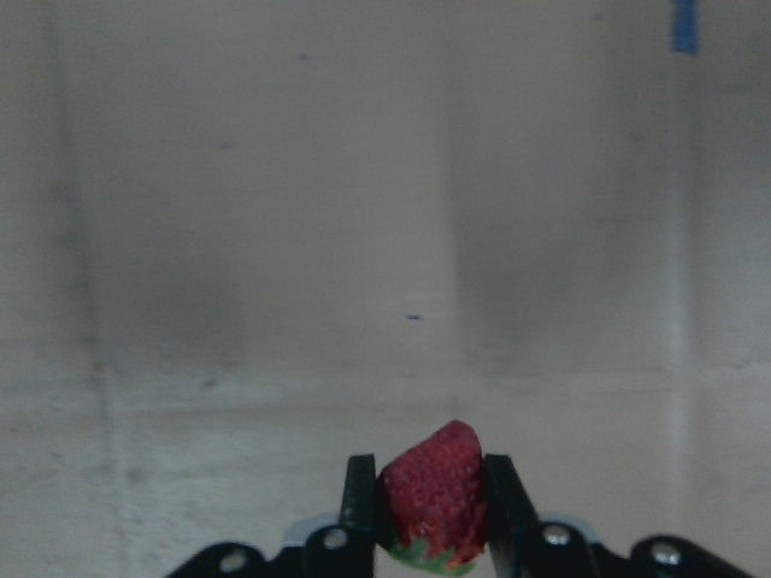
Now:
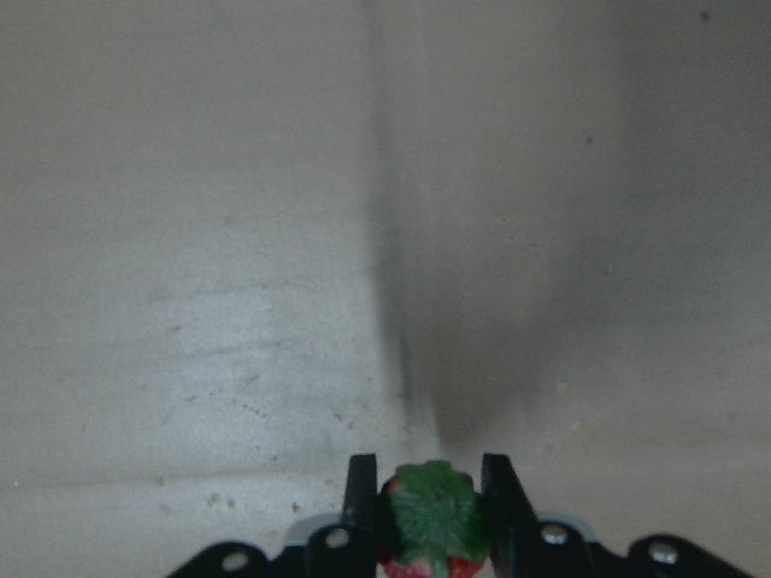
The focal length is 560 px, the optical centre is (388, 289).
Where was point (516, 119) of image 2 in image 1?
[121, 130]
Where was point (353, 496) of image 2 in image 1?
on the gripper
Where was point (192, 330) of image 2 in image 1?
out of view
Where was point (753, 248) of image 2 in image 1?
[300, 232]
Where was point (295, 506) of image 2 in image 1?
out of view
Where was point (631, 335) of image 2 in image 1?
[216, 294]
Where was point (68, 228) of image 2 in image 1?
out of view
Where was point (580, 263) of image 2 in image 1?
[174, 238]
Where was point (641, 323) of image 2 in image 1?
[222, 285]
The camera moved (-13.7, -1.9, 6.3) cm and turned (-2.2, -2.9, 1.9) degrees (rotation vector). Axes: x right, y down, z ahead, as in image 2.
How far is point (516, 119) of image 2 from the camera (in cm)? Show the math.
Match in image 1: (121, 130)
Lens distortion: small
With the camera's turn undone = (121, 130) rotated by (2.2, 2.9, -1.9) degrees = (147, 119)
Disparity in x = 147 − 516 = -369 px
Pixels from centre = 147 − 388 = -241 px
Depth = (focal length × move right − pixels from centre × move ahead) / disparity = (560 × (-13.7) − (-241) × 6.3) / (-369) = (-7672 − (-1518.3)) / (-369) = -6153.7 / (-369) = 16.7 cm
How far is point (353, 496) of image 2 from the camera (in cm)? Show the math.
Match in image 1: it moves with the camera, so can't triangulate
Estimated depth ≈ 13.4 cm
